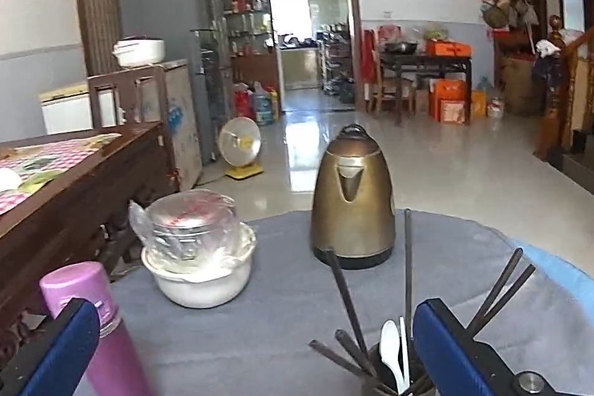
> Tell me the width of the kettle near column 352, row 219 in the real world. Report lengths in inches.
About 5.3 inches
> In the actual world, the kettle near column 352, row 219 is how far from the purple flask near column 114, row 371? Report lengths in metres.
About 0.433 metres
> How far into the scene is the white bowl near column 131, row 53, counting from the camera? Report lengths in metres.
About 2.191 metres
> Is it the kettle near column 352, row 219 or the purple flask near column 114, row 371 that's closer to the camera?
The purple flask
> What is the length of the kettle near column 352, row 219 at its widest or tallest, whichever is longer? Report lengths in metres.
About 0.245 metres
